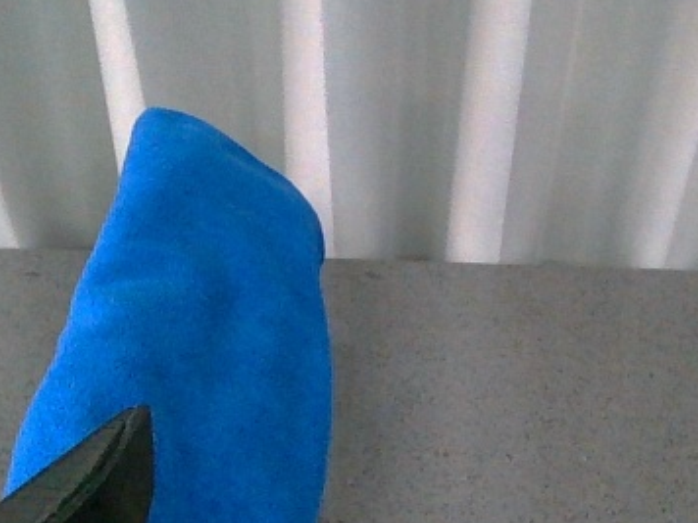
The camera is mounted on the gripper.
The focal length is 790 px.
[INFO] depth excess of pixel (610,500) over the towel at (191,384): 136 mm.
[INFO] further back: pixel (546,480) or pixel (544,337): Pixel (544,337).
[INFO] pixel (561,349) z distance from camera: 580 mm.
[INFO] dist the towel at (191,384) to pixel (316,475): 65 mm.
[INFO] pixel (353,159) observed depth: 649 mm.
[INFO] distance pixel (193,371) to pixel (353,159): 359 mm.
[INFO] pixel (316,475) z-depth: 327 mm.
